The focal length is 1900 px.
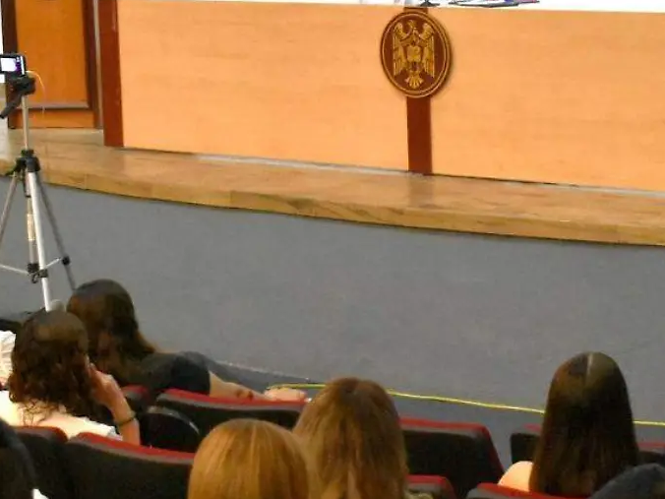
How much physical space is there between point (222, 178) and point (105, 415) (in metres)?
2.90

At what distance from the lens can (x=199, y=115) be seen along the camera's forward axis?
754cm

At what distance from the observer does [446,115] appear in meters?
6.87

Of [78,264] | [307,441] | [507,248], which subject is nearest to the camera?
[307,441]

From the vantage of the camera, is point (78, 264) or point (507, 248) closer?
point (507, 248)

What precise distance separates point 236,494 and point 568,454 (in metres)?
1.18

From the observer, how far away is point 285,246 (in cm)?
675

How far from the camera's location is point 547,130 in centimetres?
661

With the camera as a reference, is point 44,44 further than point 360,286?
Yes

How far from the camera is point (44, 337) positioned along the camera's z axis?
407cm

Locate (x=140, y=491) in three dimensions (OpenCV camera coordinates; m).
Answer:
(-0.38, 0.48, 3.74)

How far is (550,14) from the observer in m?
6.51

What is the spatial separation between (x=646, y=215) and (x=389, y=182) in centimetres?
114

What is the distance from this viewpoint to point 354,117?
23.3 feet

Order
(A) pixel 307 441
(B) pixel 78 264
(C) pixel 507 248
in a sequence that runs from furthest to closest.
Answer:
1. (B) pixel 78 264
2. (C) pixel 507 248
3. (A) pixel 307 441

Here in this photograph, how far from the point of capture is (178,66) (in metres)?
7.56

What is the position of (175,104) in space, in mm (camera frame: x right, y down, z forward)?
(-630, -580, 7611)

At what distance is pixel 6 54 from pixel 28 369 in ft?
11.5

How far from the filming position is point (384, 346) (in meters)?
6.56

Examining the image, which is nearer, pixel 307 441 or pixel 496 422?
pixel 307 441

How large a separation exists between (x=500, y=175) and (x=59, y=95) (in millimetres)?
2364

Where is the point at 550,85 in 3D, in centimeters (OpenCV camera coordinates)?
(75, -56, 657)

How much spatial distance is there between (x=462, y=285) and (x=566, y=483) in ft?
9.22
